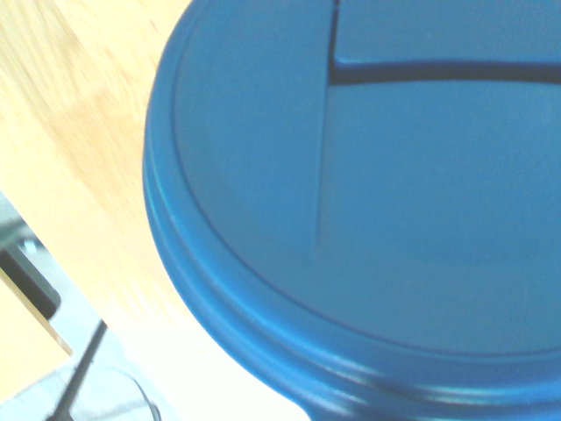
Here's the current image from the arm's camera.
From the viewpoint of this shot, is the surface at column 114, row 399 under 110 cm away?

no

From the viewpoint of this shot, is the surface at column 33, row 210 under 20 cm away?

no

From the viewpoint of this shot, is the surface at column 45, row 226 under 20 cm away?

no

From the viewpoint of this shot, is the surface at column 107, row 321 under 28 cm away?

no

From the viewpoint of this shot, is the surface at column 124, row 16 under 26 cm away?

no

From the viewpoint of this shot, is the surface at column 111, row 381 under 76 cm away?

no

